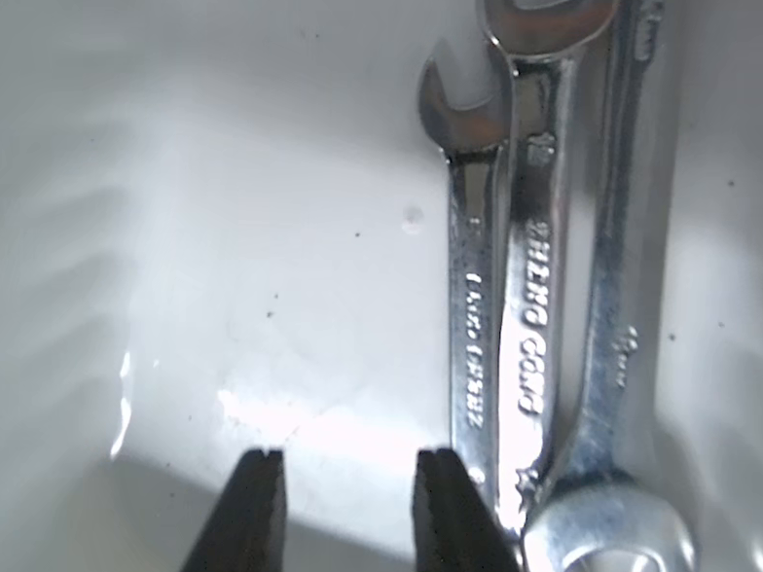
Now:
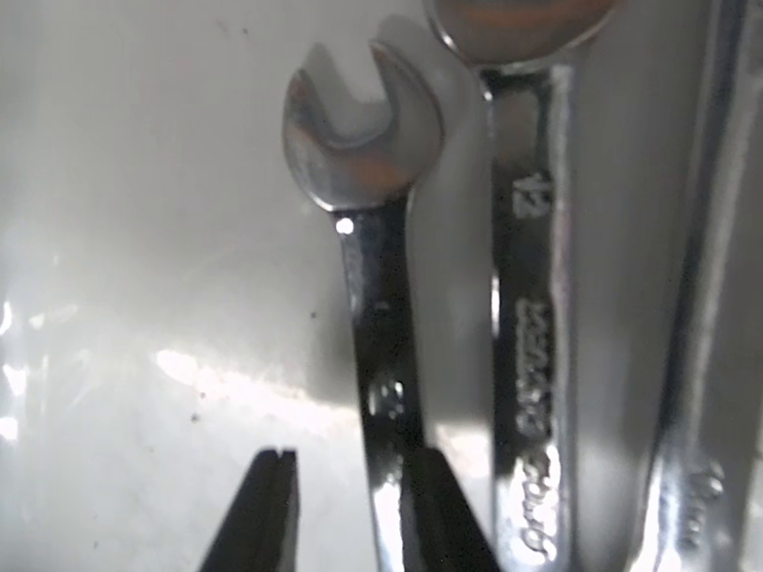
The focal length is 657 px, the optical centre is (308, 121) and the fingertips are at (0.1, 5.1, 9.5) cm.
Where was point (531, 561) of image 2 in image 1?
[525, 416]
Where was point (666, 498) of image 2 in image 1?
[604, 363]
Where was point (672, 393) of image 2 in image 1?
[606, 281]
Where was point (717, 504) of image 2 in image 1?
[635, 357]
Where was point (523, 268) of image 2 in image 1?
[532, 200]
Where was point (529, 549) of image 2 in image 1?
[523, 410]
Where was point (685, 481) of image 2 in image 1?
[618, 345]
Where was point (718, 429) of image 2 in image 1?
[637, 306]
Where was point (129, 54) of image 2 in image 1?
[243, 52]
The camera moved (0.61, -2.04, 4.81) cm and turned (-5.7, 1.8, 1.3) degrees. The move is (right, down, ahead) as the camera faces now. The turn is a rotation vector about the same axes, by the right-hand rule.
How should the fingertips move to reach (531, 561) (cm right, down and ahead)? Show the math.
Match in image 1: (525, 416)
Lens distortion: small
Without the rotation = (525, 416) rotated by (5.7, -1.8, -1.3) degrees = (500, 334)
Disparity in y = 334 − 561 = -227 px
Pixels from centre = 334 − 121 = 213 px
Depth = (focal length × move down − pixels from centre × move ahead) / disparity = (657 × (-2.04) − 213 × 4.81) / (-227) = (-1340.28 − 1024.53) / (-227) = -2364.81 / (-227) = 10.4 cm
Right of the camera ≈ 3.5 cm
Down from the camera ≈ 6.5 cm
From the fingertips = (right, down, depth) − fingertips = (3.5, 6.5, 10.4) − (0.1, 5.1, 9.5) = (3.4, 1.4, 0.9) cm
Between the fingers? maybe
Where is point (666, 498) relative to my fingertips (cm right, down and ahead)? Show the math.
Match in image 1: (604, 363)
Lens distortion: small
Without the rotation = (604, 363) rotated by (5.7, -1.8, -1.3) degrees = (576, 282)
Disparity in y = 282 − 498 = -216 px
Pixels from centre = 282 − 121 = 161 px
Depth = (focal length × move down − pixels from centre × move ahead) / disparity = (657 × (-2.04) − 161 × 4.81) / (-216) = (-1340.28 − 774.41) / (-216) = -2114.69 / (-216) = 9.8 cm
Right of the camera ≈ 5.3 cm
Down from the camera ≈ 5.2 cm
From the fingertips = (right, down, depth) − fingertips = (5.3, 5.2, 9.8) − (0.1, 5.1, 9.5) = (5.2, 0.1, 0.3) cm
Between the fingers? no
